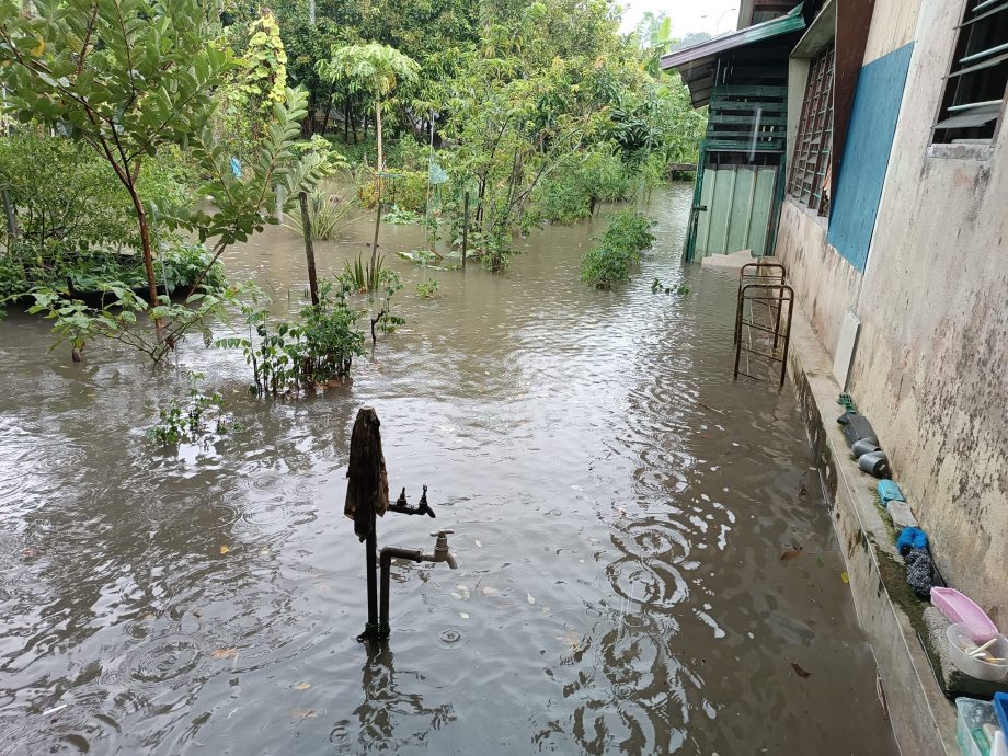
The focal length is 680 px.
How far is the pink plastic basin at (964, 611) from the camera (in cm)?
282.4
